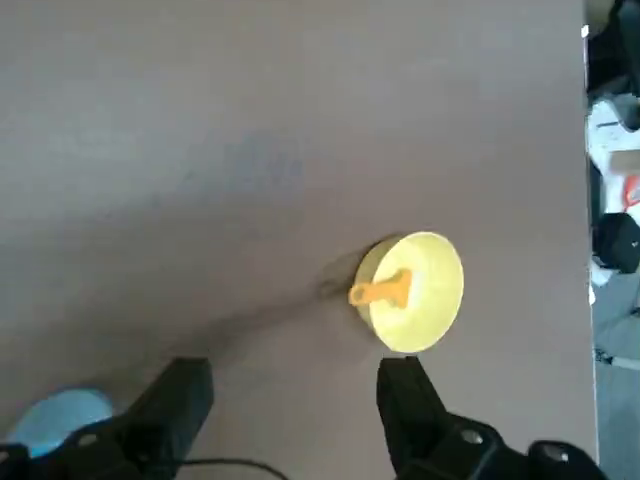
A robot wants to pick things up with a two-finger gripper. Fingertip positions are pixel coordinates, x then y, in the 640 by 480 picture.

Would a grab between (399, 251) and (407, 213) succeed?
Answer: Yes

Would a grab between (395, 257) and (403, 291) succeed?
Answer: Yes

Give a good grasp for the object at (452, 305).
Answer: [[352, 256], [397, 309]]

